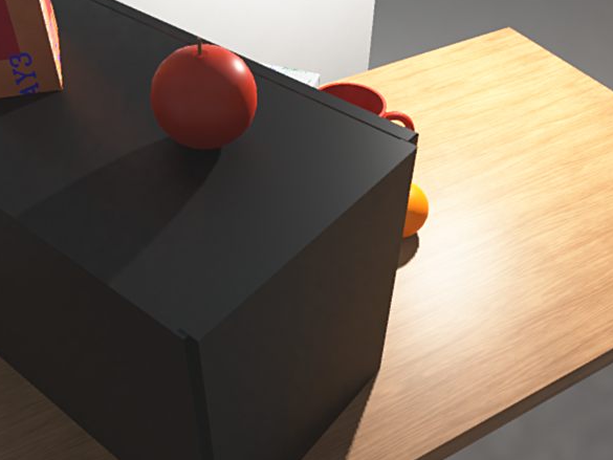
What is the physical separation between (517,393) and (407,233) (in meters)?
0.195

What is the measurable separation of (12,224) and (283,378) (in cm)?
19.2

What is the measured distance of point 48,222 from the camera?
40.0cm

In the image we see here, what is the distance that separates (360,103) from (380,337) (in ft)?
1.029

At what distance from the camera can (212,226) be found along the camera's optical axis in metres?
0.401

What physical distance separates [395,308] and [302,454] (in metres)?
0.183

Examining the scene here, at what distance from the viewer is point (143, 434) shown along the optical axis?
1.558ft

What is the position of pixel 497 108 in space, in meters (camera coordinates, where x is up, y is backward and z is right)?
(0.159, -0.933, 0.250)

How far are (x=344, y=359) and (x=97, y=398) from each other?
0.183 meters

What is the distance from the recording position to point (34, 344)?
527 mm

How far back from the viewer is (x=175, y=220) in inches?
15.89

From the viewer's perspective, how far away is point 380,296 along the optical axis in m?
0.537

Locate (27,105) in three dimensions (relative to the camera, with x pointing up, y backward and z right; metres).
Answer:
(0.086, -0.484, -0.193)

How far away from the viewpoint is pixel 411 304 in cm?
68.5

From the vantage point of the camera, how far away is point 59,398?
1.874ft

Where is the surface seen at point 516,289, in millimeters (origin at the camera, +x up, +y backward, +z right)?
(-59, -702, 207)

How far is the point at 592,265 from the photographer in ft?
2.393
